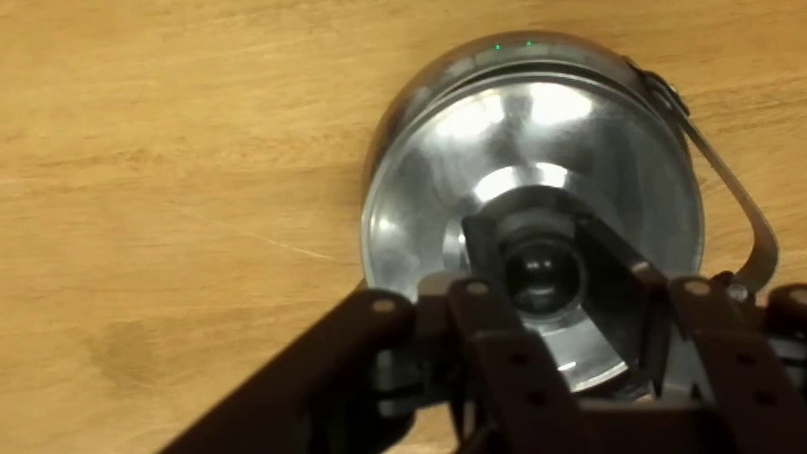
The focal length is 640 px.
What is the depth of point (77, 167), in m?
0.275
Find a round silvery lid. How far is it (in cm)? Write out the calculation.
Location: (536, 125)
Edges: (368, 189), (689, 160)
Span in the image = sqrt((689 - 368)^2 + (189 - 160)^2) = 322 px
Real span: about 8.7 cm
Depth = focal length * real span / span in the image = 640 * 8.7 / 322 = 17.3 cm
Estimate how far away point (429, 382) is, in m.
0.120
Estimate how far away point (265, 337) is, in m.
0.291
